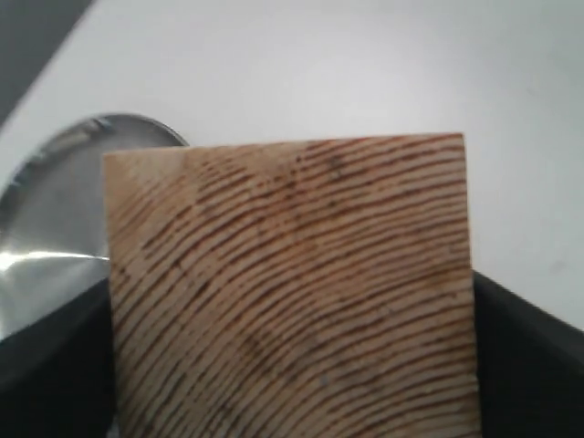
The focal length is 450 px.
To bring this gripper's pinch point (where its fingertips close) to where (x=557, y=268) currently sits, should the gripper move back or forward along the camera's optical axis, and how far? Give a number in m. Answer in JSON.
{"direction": "forward", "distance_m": 0.144}

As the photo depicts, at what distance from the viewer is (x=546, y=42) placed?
1.014 ft

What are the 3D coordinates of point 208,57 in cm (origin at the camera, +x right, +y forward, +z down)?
(-7.9, 43.2, -13.5)

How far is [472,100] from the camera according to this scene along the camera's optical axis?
12.45 inches

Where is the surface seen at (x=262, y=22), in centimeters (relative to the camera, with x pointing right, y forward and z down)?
(-2.6, 42.0, -16.4)

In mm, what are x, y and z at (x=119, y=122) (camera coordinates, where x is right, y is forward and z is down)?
(-163, 432, -73)

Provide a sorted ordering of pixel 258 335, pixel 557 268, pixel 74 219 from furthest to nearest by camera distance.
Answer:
pixel 74 219
pixel 557 268
pixel 258 335

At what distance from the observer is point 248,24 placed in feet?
1.397

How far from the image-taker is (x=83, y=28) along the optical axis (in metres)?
0.526

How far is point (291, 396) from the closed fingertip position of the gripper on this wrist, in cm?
3.0

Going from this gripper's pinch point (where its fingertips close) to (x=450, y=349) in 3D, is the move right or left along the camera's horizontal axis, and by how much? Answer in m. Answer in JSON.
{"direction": "right", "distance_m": 0.030}

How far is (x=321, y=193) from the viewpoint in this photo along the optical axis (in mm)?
90

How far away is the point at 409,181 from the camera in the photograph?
0.090m

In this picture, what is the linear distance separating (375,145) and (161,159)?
0.043m

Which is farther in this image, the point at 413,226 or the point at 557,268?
the point at 557,268

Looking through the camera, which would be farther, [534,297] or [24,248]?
[24,248]

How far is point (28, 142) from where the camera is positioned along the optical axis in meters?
0.499

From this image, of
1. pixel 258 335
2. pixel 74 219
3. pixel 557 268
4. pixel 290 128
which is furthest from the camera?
pixel 74 219

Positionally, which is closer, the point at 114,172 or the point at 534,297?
the point at 114,172

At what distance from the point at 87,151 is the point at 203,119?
12.8 centimetres

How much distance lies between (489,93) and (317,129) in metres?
0.126

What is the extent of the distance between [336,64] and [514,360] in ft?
1.052

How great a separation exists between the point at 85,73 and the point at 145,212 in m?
0.473

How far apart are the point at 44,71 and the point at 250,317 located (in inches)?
22.24

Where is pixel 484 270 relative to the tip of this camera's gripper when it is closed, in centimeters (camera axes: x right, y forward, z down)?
(11.8, 15.9, 1.2)

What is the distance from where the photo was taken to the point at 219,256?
0.298 feet

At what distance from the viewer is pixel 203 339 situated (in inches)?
3.57
